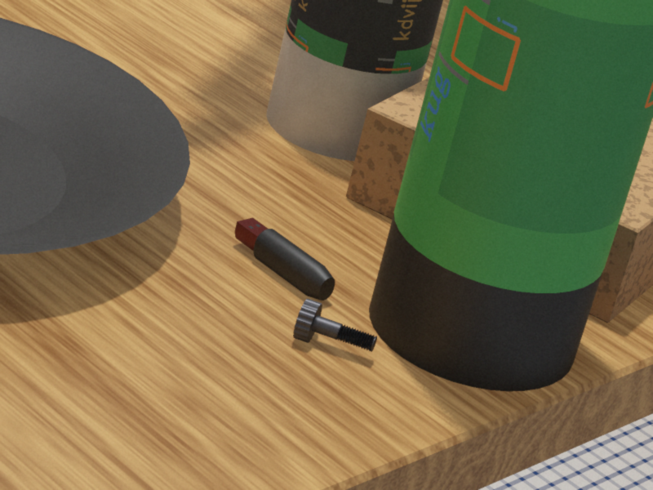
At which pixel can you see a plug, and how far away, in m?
[286, 259], 0.740 m

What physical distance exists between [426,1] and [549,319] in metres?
0.173

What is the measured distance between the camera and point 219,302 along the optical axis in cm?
72.3

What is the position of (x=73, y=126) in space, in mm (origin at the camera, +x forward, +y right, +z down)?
(797, -98, -45)

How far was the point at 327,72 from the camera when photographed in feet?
2.716

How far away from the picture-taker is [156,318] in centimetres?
70.4

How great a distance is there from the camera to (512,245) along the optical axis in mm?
683

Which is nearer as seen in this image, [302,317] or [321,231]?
[302,317]

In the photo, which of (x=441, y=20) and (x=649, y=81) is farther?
(x=441, y=20)

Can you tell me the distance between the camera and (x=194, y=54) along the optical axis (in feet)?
2.966

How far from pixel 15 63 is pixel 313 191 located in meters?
0.129

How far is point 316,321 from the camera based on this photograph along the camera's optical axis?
0.707m

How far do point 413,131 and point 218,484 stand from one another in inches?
8.20

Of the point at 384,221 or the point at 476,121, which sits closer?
the point at 476,121

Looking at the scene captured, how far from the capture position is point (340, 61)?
0.824 metres

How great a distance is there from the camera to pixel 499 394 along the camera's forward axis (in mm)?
709

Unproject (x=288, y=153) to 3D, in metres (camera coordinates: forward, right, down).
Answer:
(0.838, -0.015, -0.037)

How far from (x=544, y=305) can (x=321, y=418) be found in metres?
0.087
